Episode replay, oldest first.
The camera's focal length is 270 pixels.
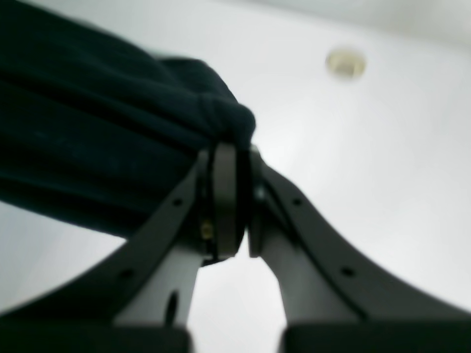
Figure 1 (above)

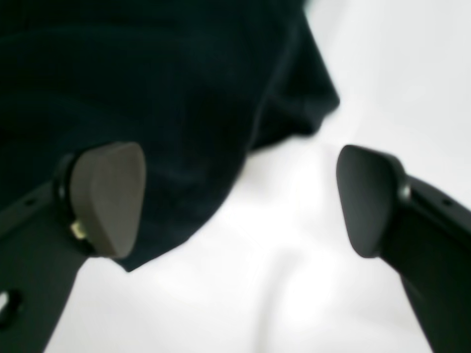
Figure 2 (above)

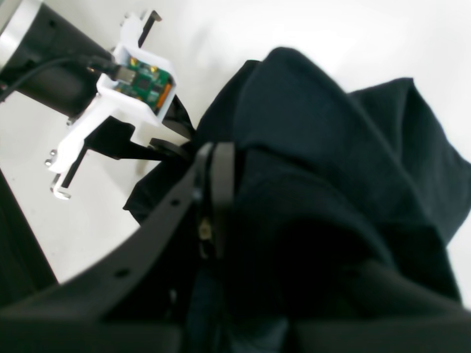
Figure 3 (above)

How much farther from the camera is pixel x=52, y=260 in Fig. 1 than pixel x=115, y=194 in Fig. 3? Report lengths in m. 0.086 meters
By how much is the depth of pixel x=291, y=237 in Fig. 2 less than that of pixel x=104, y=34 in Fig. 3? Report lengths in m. 0.151 meters
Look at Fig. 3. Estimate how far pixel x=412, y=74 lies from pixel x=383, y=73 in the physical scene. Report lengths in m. 0.026 meters
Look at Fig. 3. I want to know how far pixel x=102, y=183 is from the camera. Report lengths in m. 0.294 meters
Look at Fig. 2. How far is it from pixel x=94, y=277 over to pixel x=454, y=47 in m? 0.321 meters
